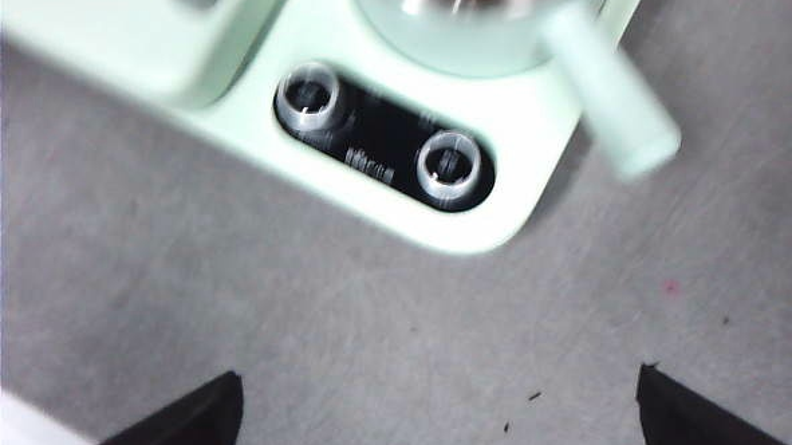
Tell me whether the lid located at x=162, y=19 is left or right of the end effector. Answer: left
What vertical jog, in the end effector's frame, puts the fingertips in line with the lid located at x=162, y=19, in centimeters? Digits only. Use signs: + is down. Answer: -6.7
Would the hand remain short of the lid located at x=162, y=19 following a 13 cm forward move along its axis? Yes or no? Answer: yes
